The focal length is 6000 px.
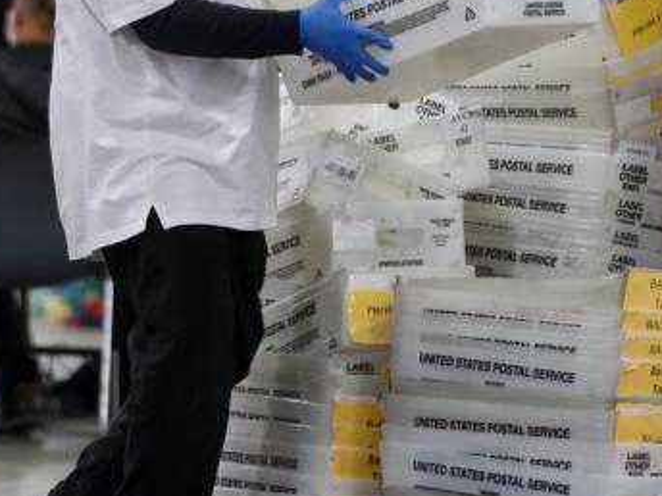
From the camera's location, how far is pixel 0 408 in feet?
67.9

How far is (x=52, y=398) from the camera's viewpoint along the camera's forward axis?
22.2m

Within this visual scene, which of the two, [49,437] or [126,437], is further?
[49,437]

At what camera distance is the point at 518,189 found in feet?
43.3

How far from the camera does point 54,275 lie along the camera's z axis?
63.8 ft

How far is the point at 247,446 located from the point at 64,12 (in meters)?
1.43

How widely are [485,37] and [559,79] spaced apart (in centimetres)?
122

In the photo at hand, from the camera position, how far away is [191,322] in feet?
39.0

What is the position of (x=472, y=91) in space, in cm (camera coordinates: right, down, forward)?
(32, -35, 1341)

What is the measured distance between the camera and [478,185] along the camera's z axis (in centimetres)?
1314

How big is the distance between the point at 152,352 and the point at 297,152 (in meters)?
1.75

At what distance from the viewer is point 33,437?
67.2 feet

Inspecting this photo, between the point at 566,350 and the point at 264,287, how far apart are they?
1.25 metres

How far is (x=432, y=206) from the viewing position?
13.0 meters

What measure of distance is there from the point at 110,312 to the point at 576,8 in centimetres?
598

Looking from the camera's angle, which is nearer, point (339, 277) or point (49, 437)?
point (339, 277)

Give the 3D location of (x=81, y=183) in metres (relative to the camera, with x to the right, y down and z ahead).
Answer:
(-0.50, -0.13, 12.04)

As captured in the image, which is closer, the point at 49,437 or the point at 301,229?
the point at 301,229

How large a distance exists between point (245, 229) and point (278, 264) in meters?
1.39

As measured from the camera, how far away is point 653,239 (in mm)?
13392

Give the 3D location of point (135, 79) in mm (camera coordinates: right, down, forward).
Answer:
(-390, -336, 11999)
